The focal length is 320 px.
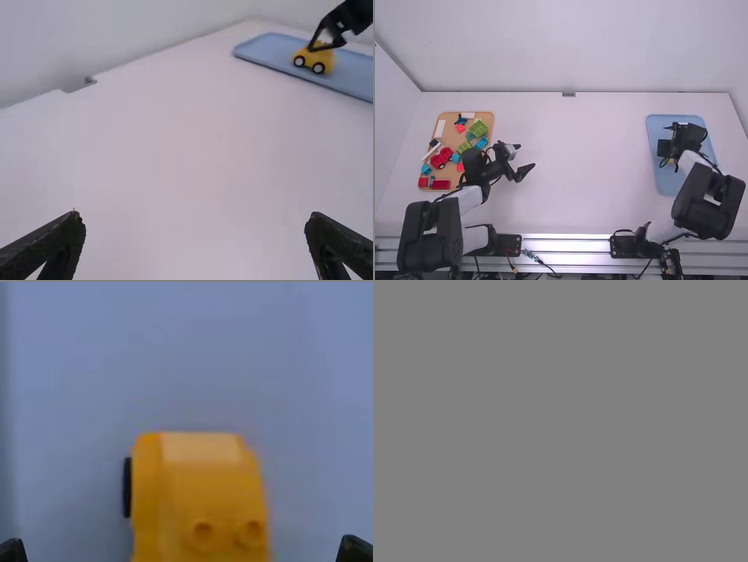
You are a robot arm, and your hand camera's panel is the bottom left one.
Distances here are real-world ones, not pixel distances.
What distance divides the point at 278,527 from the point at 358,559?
0.098 metres

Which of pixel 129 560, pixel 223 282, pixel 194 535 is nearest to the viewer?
pixel 194 535

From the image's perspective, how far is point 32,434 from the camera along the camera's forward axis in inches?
6.21

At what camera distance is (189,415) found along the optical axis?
18.0cm

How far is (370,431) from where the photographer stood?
20.8 centimetres

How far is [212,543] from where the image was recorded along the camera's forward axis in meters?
0.113

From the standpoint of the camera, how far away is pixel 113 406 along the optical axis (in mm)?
171

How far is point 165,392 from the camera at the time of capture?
0.590ft

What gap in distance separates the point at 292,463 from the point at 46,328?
0.158 metres

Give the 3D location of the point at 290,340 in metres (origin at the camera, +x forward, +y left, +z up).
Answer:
(0.209, -0.068, 0.052)

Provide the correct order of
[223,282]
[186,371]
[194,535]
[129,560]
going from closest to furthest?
[194,535]
[129,560]
[186,371]
[223,282]

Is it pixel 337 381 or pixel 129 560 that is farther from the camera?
pixel 337 381

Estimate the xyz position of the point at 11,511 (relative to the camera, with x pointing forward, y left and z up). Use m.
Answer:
(0.148, 0.084, -0.043)

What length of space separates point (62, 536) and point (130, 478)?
0.043 meters

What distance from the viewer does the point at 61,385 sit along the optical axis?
16.7cm

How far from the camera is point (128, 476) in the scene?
164 mm

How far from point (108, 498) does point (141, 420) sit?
0.044 metres

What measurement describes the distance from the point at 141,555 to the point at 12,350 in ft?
0.402

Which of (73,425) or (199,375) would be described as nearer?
(73,425)

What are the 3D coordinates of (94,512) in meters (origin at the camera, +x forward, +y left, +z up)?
(0.156, 0.046, -0.045)

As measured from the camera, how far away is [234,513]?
0.118 m

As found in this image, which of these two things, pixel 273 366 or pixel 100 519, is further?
pixel 273 366

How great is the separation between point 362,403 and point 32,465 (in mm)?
204
